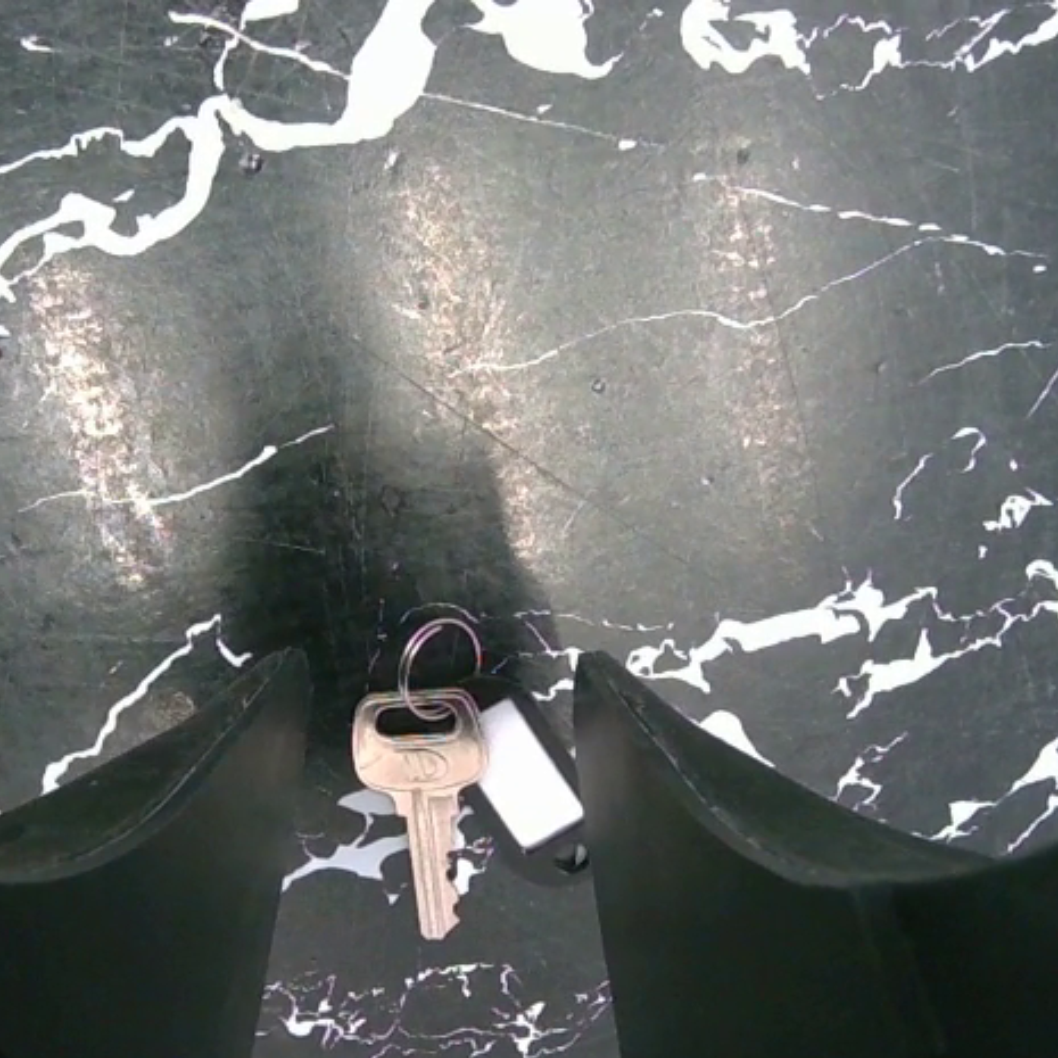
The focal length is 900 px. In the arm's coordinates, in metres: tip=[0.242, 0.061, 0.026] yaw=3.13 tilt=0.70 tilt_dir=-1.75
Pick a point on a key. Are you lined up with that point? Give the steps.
Key: pixel (428, 767)
Where the gripper would land if lowered straight down: (426, 647)
Gap right in the image: about 0.000 m
Gap up in the image: about -0.022 m
Image right, in the arm's axes = (cos(yaw), sin(yaw)) = (cos(3.13), sin(3.13)) = (-1.000, 0.012)
Image up, in the arm's axes = (-sin(yaw), cos(yaw)) = (-0.012, -1.000)
Move = gap right * image right + gap up * image up = 0.000 * (-1.000, 0.012) + (-0.022) * (-0.012, -1.000) = (0.000, 0.022) m
New position = tip + move = (0.242, 0.061) + (0.000, 0.022) = (0.242, 0.083) m
Distance to move = sqrt(0.000^2 + 0.022^2) = 0.022 m
Lined up (within 0.02 m)? 0.022 >= 0.02, so no
